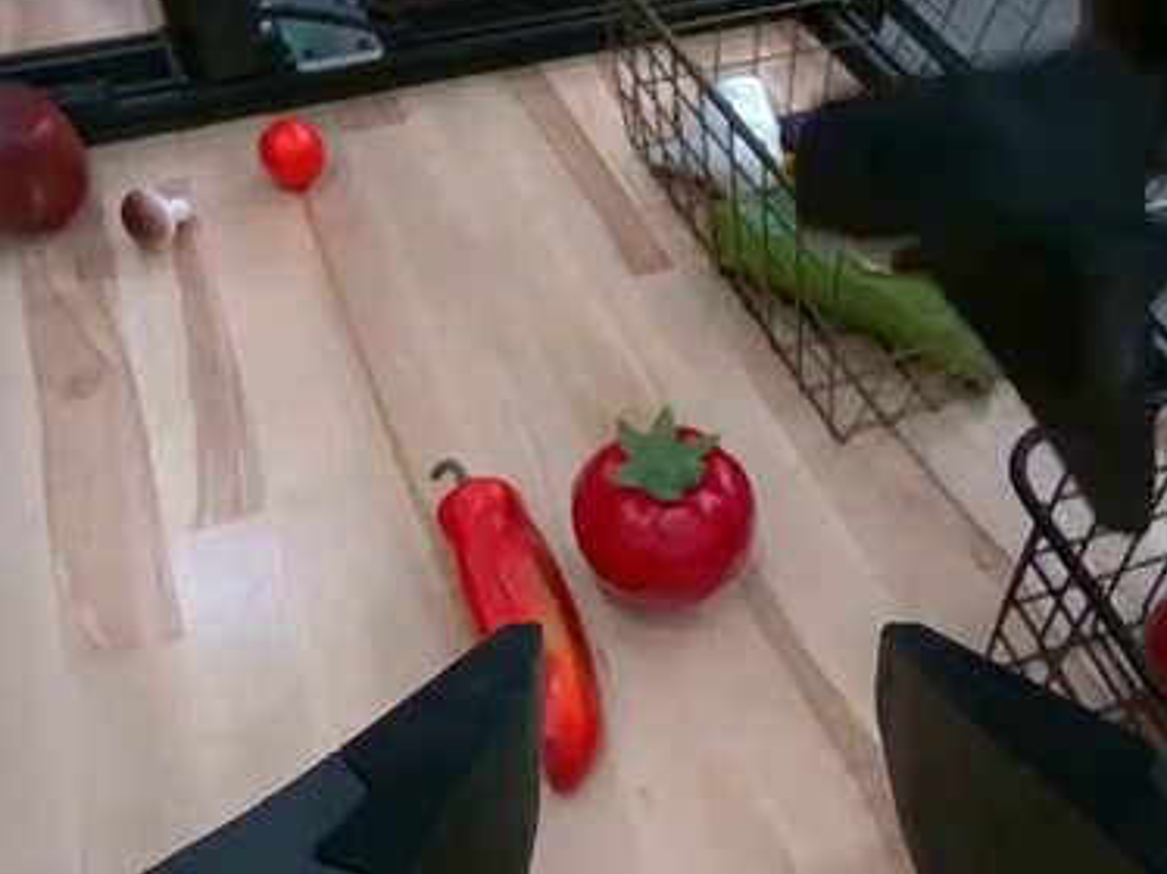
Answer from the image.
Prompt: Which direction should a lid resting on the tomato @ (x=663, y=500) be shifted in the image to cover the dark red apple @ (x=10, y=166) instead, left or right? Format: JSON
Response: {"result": "left"}

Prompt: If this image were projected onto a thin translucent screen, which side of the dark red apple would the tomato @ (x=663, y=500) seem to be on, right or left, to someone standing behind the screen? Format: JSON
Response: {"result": "left"}

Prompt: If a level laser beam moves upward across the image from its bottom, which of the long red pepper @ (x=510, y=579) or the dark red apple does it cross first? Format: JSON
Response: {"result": "the long red pepper"}

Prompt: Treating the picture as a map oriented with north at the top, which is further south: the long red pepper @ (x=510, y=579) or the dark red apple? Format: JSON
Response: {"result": "the long red pepper"}

